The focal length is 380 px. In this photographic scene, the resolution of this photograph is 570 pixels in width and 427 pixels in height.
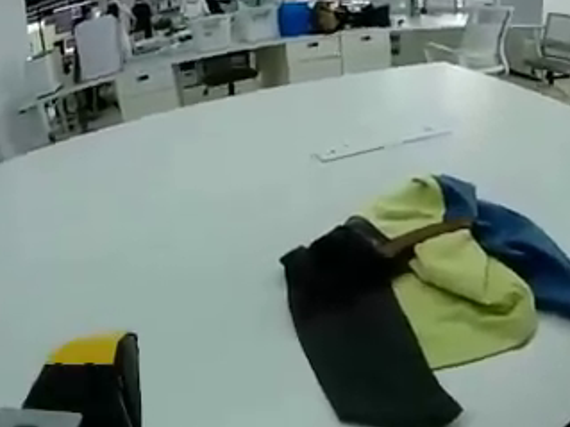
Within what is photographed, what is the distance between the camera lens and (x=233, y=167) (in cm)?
72.6

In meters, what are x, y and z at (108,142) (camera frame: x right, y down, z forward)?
(-0.517, -0.188, 0.990)

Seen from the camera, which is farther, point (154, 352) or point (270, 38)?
point (270, 38)

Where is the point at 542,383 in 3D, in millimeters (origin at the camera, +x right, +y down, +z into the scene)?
(216, 160, 253)

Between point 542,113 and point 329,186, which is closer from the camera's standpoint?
point 329,186

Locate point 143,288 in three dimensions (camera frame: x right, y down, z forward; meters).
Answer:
(-0.186, 0.098, 0.461)

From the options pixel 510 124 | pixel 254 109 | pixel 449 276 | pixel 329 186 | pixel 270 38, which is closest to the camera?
pixel 449 276

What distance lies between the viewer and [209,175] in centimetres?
70.6

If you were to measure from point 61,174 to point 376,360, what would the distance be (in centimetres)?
86.9

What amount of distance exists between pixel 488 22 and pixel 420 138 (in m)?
2.034

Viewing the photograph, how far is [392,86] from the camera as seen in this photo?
1075 millimetres

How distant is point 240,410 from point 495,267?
29.3 cm

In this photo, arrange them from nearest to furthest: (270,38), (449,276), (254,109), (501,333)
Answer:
1. (501,333)
2. (449,276)
3. (254,109)
4. (270,38)

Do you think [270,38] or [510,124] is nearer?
[510,124]

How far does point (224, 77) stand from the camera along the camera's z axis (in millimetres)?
3195

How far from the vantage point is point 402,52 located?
312.2 centimetres

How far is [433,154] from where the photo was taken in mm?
658

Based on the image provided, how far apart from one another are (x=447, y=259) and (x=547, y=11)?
14.282ft

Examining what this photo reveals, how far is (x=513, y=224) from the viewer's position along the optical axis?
418mm

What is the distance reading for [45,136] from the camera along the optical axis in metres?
2.411

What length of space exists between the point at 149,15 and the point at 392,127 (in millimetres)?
6369

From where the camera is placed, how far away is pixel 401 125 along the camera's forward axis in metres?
0.787

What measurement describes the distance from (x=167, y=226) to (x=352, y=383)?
38.6 centimetres
